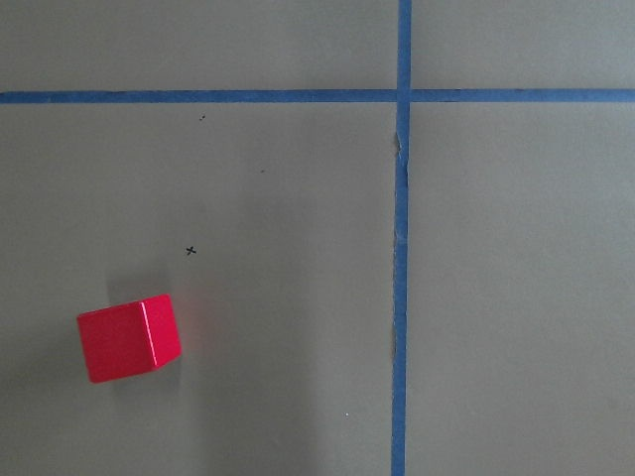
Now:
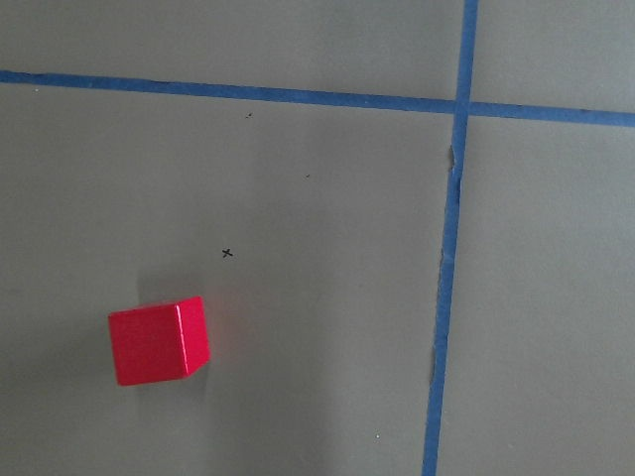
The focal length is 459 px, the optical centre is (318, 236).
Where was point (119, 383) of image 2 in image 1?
[91, 380]
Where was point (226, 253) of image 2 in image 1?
[190, 251]
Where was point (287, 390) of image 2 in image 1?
[257, 377]
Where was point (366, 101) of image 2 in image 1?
[313, 96]
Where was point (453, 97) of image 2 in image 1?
[395, 86]
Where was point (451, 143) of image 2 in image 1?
[396, 129]
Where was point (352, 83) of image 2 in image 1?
[298, 80]
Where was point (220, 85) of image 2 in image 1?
[173, 91]
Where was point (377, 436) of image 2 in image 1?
[347, 414]
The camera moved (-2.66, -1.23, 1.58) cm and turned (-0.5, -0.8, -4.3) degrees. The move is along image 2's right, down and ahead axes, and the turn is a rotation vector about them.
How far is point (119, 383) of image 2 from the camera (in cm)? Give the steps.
In image 1: (91, 380)
Lens distortion: small
With the camera's turn undone = (91, 380) rotated by (0.5, 0.8, 4.3) degrees = (90, 358)
Shift in x = 90 - 119 = -29 px
Pixels from centre = 90 - 318 = -228 px
Depth = (focal length * move right - pixels from centre * move ahead) / shift = (459 * (-2.66) - (-228) * 1.58) / (-29) = (-1220.94 - (-360.24)) / (-29) = -860.7 / (-29) = 29.7 cm
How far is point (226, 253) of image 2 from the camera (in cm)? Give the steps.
In image 1: (190, 251)
Lens distortion: small
With the camera's turn undone = (190, 251) rotated by (0.5, 0.8, 4.3) degrees = (196, 238)
Shift in x = 196 - 226 = -30 px
Pixels from centre = 196 - 318 = -122 px
Depth = (focal length * move right - pixels from centre * move ahead) / shift = (459 * (-2.66) - (-122) * 1.58) / (-30) = (-1220.94 - (-192.76)) / (-30) = -1028.18 / (-30) = 34.3 cm
